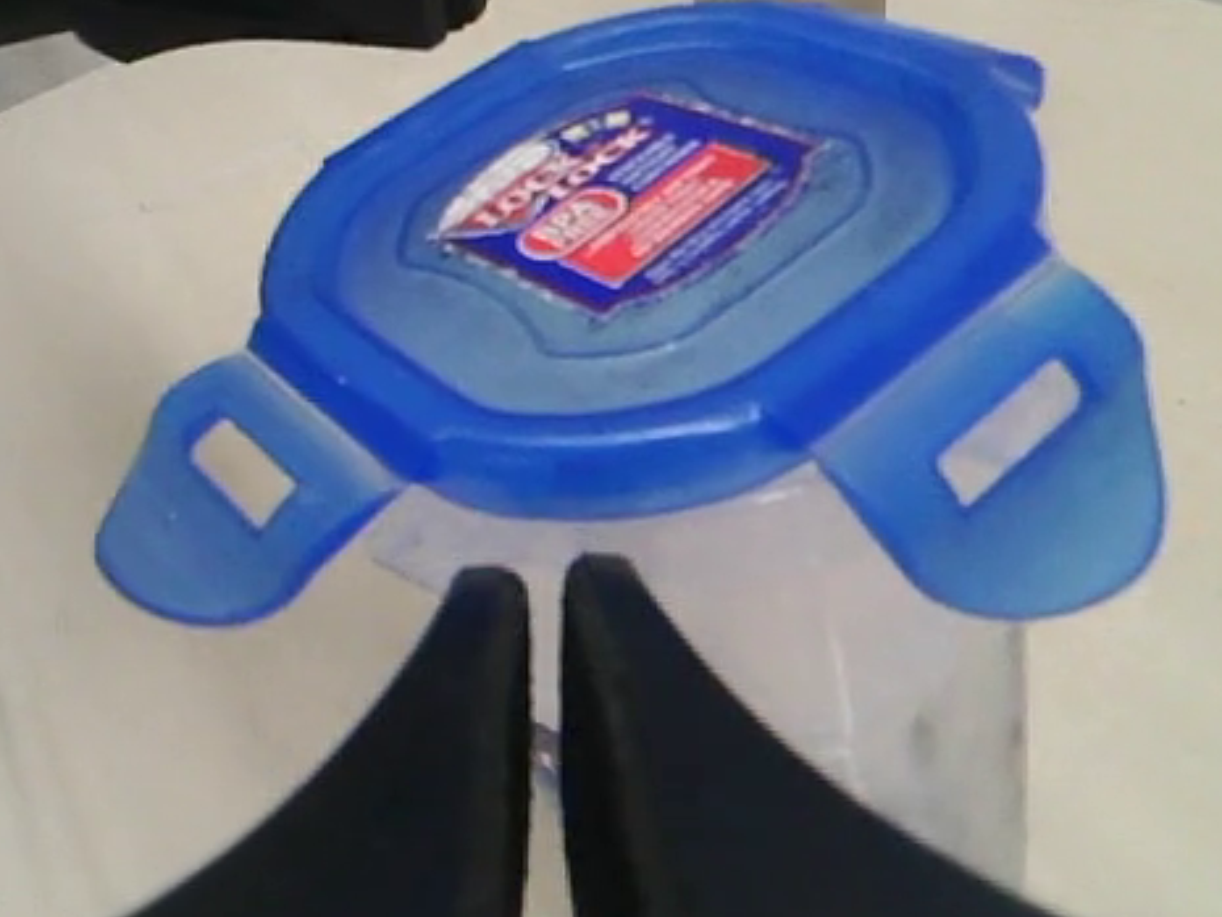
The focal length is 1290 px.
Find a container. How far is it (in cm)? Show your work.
Pixel: (700, 295)
Edge pixels: (277, 235), (1159, 514)
Size in the image = √((1159 - 277)² + (514 - 235)²) = 925 px
Actual size ≈ 9.1 cm
Distance = focal length × actual size / size in the image = 1290 × 9.1 / 925 = 12.7 cm
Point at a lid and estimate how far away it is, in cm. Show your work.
Pixel: (618, 277)
Edge pixels: (273, 249), (1128, 326)
Size in the image = √((1128 - 273)² + (326 - 249)²) = 858 px
Actual size ≈ 8.5 cm
Distance = focal length × actual size / size in the image = 1290 × 8.5 / 858 = 12.8 cm
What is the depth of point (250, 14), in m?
0.209
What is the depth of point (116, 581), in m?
0.112
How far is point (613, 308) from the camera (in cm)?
12.2
